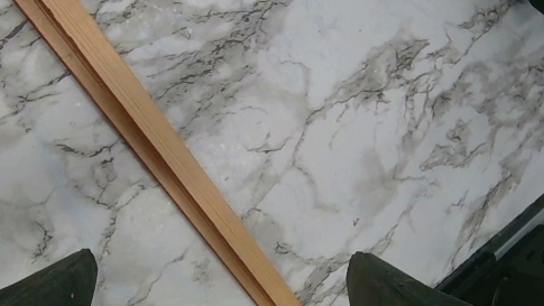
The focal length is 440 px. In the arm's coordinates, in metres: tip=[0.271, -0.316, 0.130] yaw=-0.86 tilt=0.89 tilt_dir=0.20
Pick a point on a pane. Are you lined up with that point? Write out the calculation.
Pane: at (8, 175)
Spot straight below the gripper: (126, 219)
Gap right in the picture ≈ -0.057 m
Gap up in the picture ≈ 0.027 m
Picture right, in the arm's axes = (cos(yaw), sin(yaw)) = (cos(-0.86), sin(-0.86)) = (0.652, -0.758)
Picture up, in the arm's axes = (-sin(yaw), cos(yaw)) = (0.758, 0.652)
Move = gap right × picture right + gap up × picture up = -0.057 × (0.652, -0.758) + 0.027 × (0.758, 0.652) = (-0.017, 0.061) m
Goal = tip + move = (0.271, -0.316) + (-0.017, 0.061) = (0.254, -0.255) m
Distance to move = √((-0.017)² + 0.061²) = 0.063 m
Lined up (within 0.02 m)? 0.063 ≥ 0.02, so no
